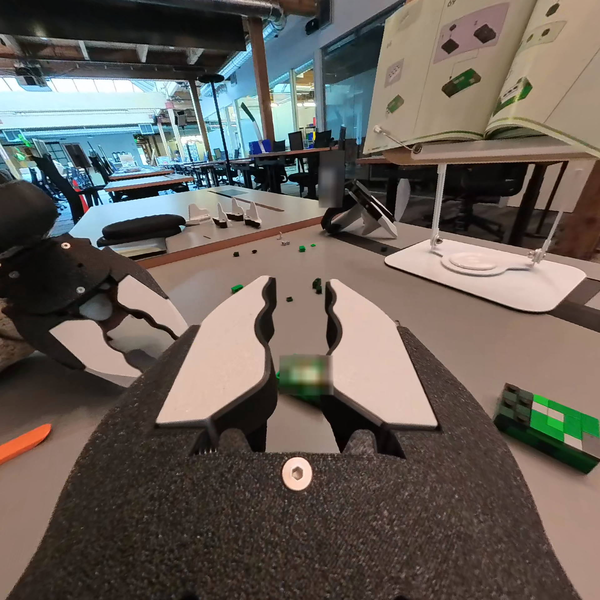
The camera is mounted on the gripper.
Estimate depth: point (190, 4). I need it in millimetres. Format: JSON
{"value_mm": 3379}
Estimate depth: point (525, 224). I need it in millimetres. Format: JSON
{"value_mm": 1552}
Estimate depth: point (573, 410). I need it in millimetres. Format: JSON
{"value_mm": 168}
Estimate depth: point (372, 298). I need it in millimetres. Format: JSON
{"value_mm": 341}
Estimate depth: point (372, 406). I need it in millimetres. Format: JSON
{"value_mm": 66}
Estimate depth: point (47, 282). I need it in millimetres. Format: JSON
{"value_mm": 205}
